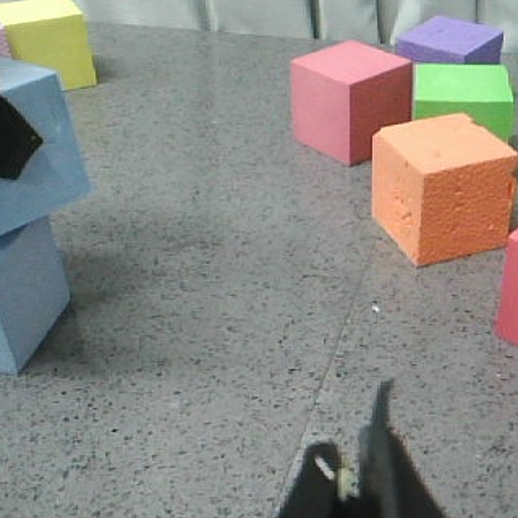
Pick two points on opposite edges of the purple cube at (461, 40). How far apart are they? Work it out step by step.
True span: about 7.7 cm
Edge pixels: (399, 38), (502, 42)
Span in pixels = sqrt((502 - 399)^2 + (42 - 38)^2) = 103 px
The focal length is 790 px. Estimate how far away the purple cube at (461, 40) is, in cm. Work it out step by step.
Distance from the camera = focal length * true span / span in pixels = 790 * 7.7 / 103 = 59.1 cm
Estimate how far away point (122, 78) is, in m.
0.685
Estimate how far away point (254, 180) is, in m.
0.536
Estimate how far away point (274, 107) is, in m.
0.635
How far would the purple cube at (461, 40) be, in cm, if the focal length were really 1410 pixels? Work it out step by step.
Distance from the camera = focal length * true span / span in pixels = 1410 * 7.7 / 103 = 105.4 cm
